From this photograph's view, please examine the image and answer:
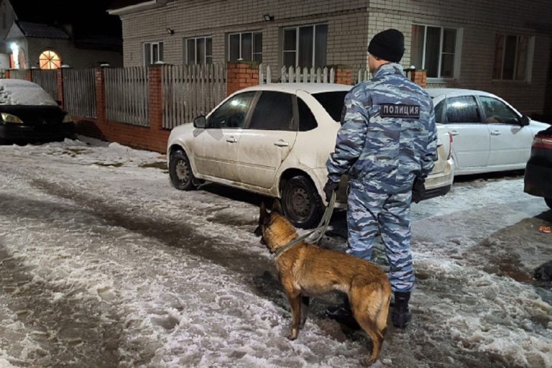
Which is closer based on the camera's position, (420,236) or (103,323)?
(103,323)

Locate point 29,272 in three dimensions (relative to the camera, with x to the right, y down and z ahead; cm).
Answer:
(-216, 77, 457)

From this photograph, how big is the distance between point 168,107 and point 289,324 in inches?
341

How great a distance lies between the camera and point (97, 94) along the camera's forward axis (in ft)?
47.5

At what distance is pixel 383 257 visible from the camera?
202 inches

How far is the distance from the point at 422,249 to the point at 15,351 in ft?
12.3

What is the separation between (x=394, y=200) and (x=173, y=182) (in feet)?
17.4

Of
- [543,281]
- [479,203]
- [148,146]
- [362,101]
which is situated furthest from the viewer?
[148,146]

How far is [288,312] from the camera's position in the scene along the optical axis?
3.87 m

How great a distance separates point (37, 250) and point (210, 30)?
11.8m

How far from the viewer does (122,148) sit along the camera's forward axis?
504 inches

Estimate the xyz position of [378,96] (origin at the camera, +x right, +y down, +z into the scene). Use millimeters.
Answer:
(645, -550, 3291)

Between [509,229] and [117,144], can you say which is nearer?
[509,229]

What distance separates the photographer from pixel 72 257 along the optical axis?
4.93 m

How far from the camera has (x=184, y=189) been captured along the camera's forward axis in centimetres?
802

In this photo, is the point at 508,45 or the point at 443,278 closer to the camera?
the point at 443,278

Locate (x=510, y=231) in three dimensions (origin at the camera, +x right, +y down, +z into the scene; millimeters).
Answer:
(2699, 550, 6012)

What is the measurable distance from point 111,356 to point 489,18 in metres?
13.7

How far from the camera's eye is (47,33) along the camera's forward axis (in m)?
29.0

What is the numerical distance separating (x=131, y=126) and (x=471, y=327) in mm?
10904

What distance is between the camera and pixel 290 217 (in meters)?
6.14

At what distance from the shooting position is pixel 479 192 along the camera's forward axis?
26.0ft

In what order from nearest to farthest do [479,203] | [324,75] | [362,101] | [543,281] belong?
[362,101]
[543,281]
[479,203]
[324,75]
